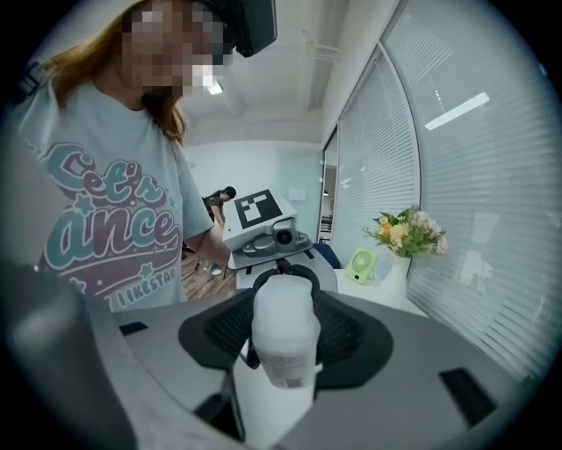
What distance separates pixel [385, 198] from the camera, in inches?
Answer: 24.4 inches
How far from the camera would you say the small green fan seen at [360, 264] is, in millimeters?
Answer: 569 millimeters
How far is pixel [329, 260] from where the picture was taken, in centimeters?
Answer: 113.7 centimeters
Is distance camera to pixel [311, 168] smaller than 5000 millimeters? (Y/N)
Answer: Y
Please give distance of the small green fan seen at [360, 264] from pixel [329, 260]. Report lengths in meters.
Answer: 0.583 meters
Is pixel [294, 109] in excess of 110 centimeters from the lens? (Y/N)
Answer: Y
